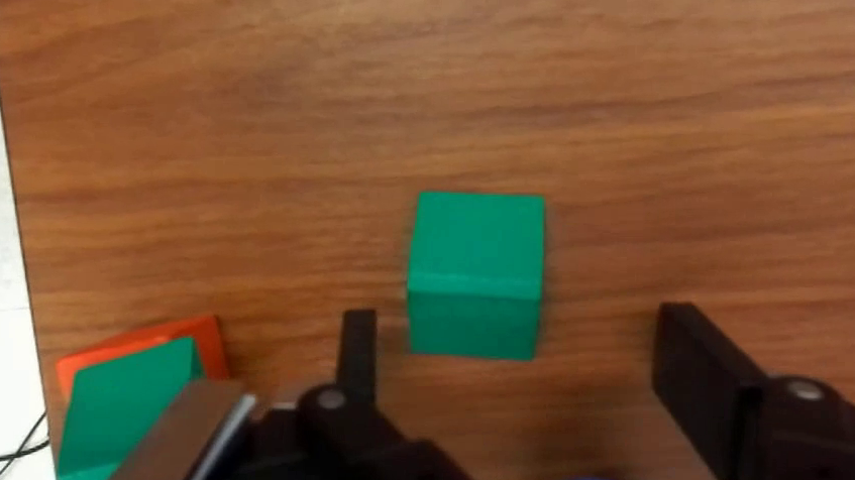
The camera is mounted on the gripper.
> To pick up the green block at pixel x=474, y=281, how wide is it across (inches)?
1.2
